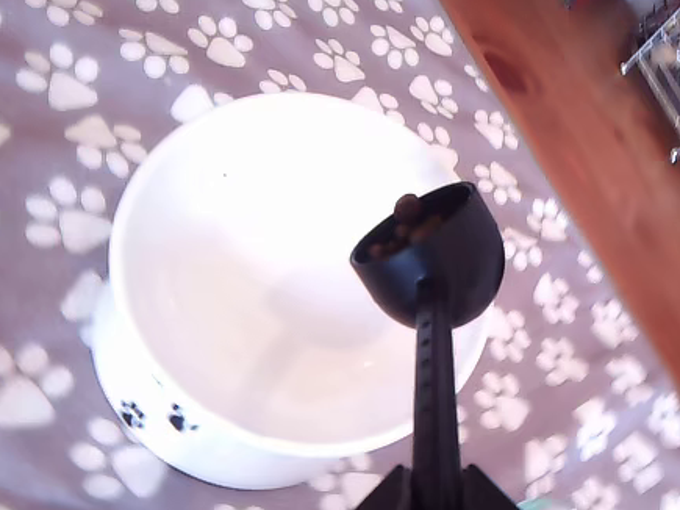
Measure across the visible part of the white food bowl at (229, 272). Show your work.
Real size ~ 14.5 cm
Edge pixels: (231, 486), (302, 94)
Size in pixels = sqrt((302 - 231)**2 + (486 - 94)**2) = 398 px
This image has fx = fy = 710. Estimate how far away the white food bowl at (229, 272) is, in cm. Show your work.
Distance from the camera = focal length * real size / size in pixels = 710 * 14.5 / 398 = 25.9 cm
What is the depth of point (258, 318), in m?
0.260
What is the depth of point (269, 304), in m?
0.265
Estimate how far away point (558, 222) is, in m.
0.441
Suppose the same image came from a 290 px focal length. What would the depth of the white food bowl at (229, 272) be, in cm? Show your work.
Distance from the camera = focal length * real size / size in pixels = 290 * 14.5 / 398 = 10.6 cm
